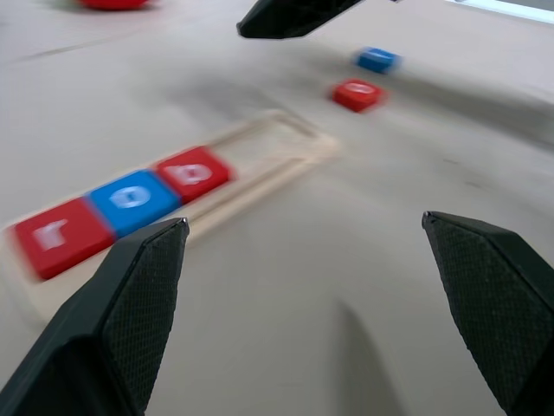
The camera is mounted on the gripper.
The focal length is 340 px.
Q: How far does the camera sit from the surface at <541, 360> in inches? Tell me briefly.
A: Estimated at 2 in.
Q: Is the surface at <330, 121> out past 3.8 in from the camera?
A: yes
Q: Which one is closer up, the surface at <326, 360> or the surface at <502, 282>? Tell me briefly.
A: Closer: the surface at <502, 282>
